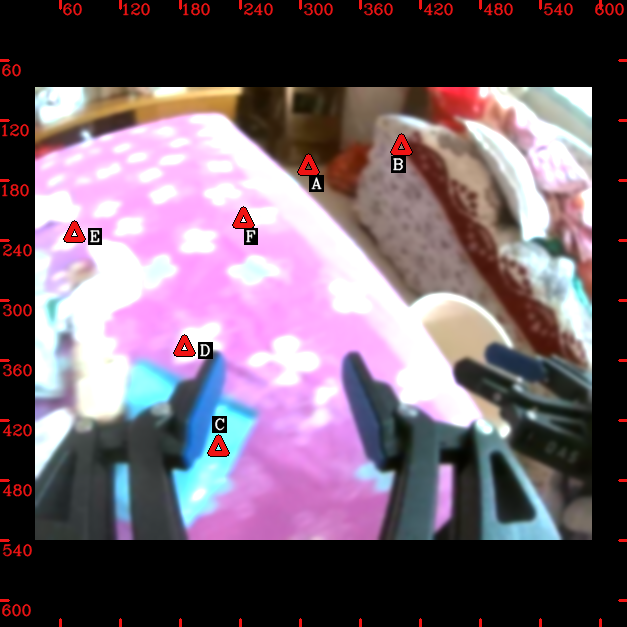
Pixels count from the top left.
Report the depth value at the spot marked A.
That's 1.344 metres.
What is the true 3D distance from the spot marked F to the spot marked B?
About 0.677 metres, straight-line.
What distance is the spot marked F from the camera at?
Estimated at 0.303 metres.
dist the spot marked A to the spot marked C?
About 1.497 metres apart.
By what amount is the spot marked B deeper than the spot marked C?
My estimate is 0.550 metres.
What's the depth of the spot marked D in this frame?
Its depth is about 0.199 metres.
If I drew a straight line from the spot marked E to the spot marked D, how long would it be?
Just about 0.236 metres.
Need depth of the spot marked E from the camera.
0.232 metres, roughly.
